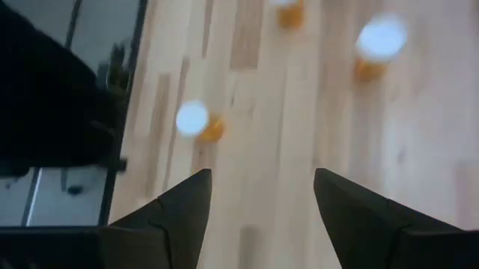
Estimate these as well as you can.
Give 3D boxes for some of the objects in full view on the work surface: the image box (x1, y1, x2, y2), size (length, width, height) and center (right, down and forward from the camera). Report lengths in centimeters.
orange pill bottle: [354, 14, 407, 81], [9.7, 4.3, 6.6], [17.4, -11.8, 28.6] cm
orange pill bottle: [176, 100, 225, 143], [4.5, 4.1, 7.2], [-4.8, -1.3, 33.5] cm

